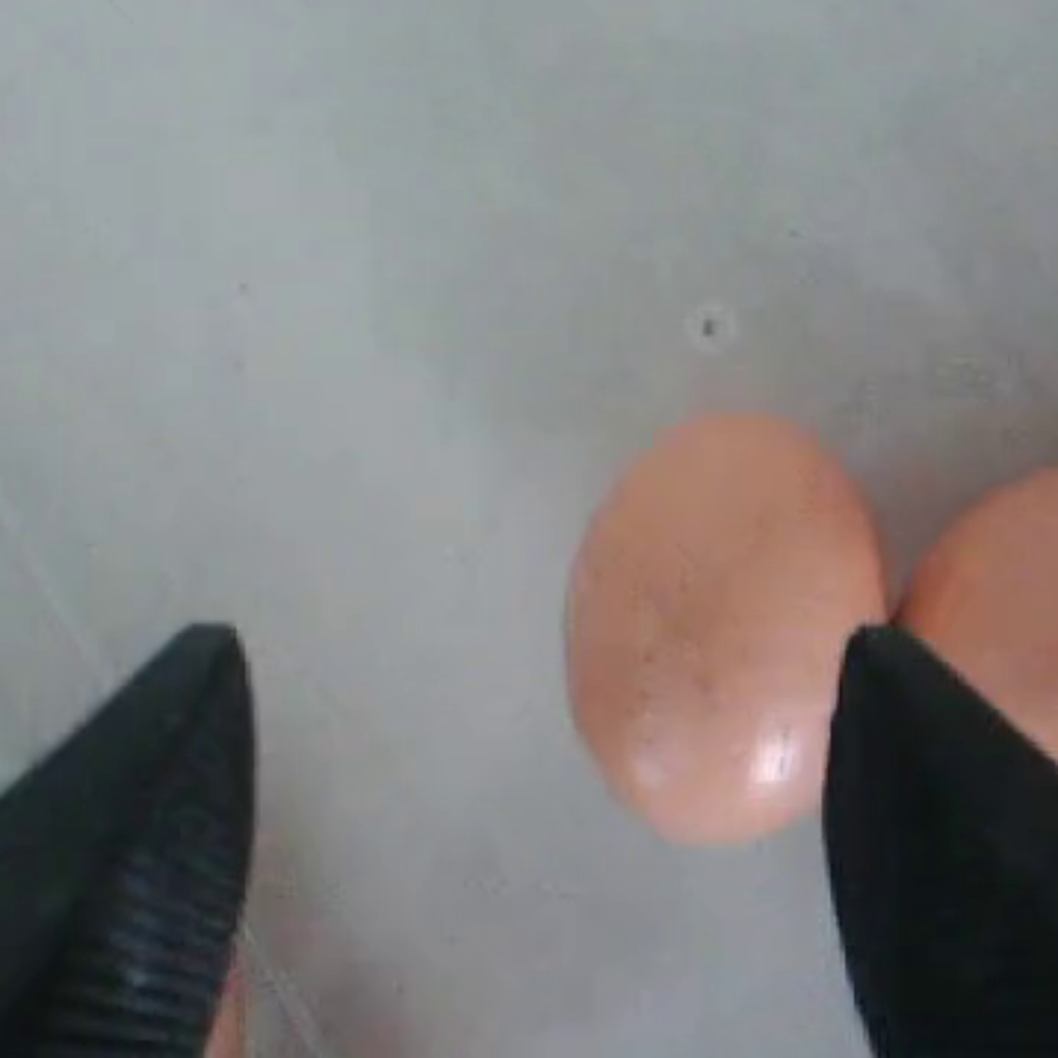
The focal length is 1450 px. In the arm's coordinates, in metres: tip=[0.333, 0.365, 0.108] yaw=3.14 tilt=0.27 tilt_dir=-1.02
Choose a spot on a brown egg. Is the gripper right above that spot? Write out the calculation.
Brown egg: pixel (725, 577)
Spot straight below the gripper: (616, 524)
Offset right in the picture: about 0.014 m
Offset up in the picture: about -0.003 m
Picture right, in the arm's axes = (cos(yaw), sin(yaw)) = (cos(3.14), sin(3.14)) = (-1.000, 0.002)
Picture up, in the arm's axes = (-sin(yaw), cos(yaw)) = (-0.002, -1.000)
Move = offset right * picture right + offset up * picture up = 0.014 * (-1.000, 0.002) + (-0.003) * (-0.002, -1.000) = (-0.014, 0.003) m
New position = tip + move = (0.333, 0.365) + (-0.014, 0.003) = (0.319, 0.368) m
Length of the move = sqrt((-0.014)^2 + 0.003^2) = 0.014 m
Lined up (within 0.02 m)? 0.014 < 0.02, so yes
